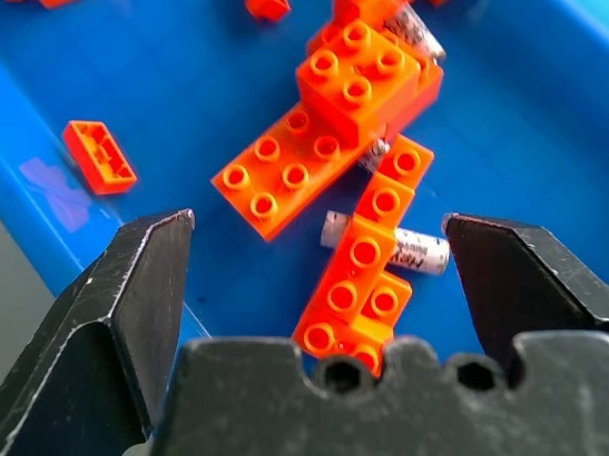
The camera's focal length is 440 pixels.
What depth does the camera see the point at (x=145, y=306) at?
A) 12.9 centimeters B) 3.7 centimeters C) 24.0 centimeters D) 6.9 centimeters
D
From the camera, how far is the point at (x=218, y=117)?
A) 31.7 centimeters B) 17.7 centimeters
B
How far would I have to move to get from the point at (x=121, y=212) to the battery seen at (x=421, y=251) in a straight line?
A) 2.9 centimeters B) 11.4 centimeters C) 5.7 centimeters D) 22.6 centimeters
B
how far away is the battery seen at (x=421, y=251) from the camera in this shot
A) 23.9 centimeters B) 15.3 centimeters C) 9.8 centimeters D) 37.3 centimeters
B
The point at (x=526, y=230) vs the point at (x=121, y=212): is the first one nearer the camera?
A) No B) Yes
B
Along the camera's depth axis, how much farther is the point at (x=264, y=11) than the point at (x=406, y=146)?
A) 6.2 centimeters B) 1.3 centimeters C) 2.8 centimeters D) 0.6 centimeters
C
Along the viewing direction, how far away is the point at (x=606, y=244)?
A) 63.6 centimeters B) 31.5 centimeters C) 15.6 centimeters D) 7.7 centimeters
C
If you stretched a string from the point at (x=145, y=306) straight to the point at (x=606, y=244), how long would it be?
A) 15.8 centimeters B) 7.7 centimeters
A
